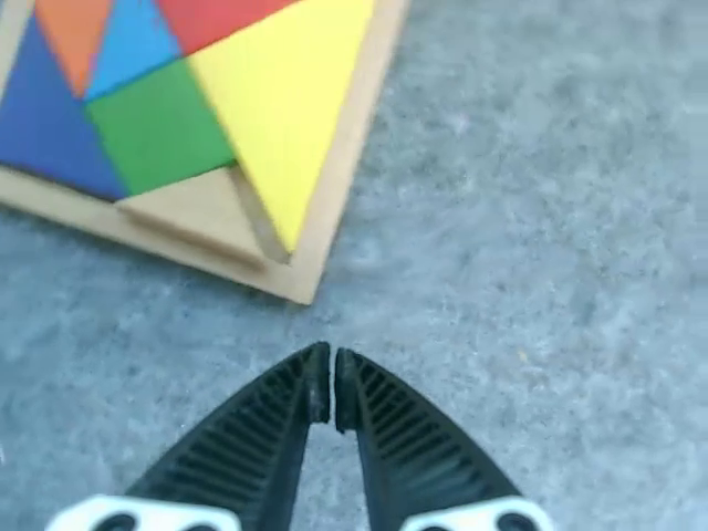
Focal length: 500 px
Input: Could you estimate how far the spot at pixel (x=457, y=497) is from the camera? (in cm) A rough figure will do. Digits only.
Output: 8
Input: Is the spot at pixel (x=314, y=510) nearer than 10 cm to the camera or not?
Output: Nope.
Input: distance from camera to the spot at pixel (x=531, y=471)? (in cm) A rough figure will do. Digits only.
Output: 16
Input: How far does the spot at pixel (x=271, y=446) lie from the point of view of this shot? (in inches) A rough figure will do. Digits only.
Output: 4
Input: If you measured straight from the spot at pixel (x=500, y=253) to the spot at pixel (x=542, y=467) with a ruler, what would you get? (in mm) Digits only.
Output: 71
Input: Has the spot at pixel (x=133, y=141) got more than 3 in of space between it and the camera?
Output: Yep.
